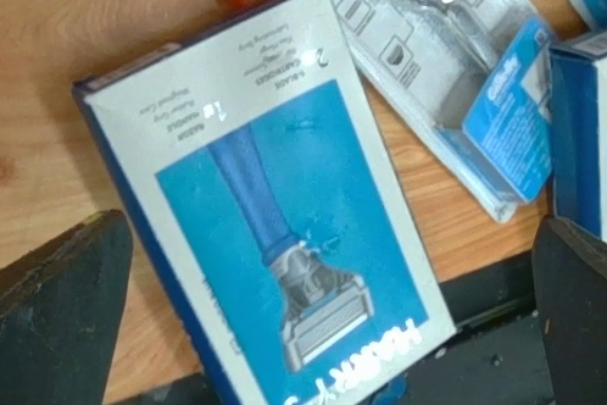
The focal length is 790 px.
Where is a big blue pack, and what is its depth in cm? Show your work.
Position in the image: (293, 218)
Endpoints: (162, 281), (396, 176)
Size in pixels = √((396 − 162)² + (281 − 176)²) = 256 px
True size ≈ 11.6 cm
Depth = focal length × true size / size in pixels = 790 × 11.6 / 256 = 35.8 cm
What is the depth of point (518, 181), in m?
0.43
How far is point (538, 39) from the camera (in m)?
0.43
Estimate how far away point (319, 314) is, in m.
0.37
